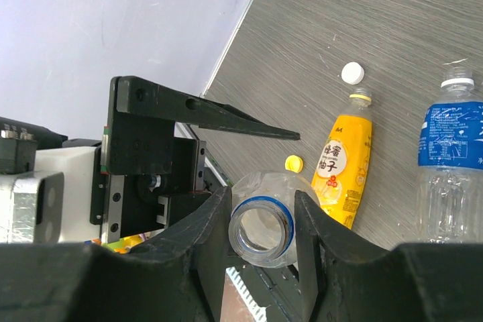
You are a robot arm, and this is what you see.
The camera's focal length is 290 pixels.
Should the end effector go left or right so it's aligned with the bottle near (453,157)?
Right

In the approach direction, what's the distance between the fingertips and the bottle near (453,157)?
4.3 in

